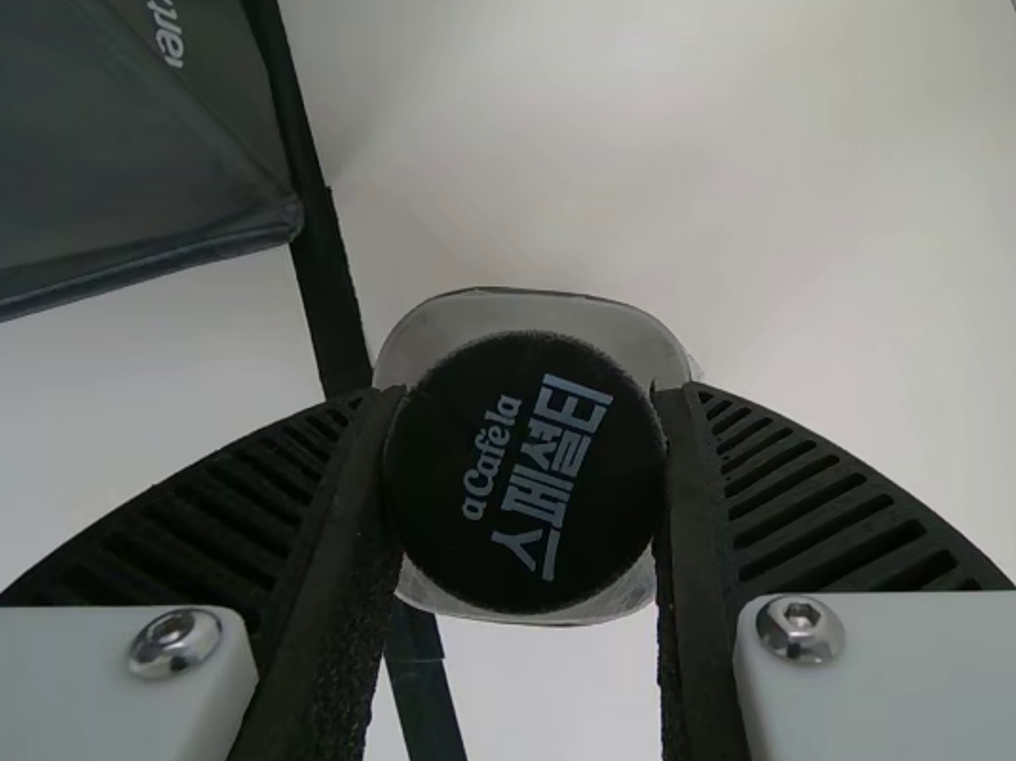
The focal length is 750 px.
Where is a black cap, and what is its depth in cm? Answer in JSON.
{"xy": [523, 464], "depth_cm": 9.5}
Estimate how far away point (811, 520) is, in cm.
8.4
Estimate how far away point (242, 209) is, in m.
0.258
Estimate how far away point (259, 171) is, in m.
0.238
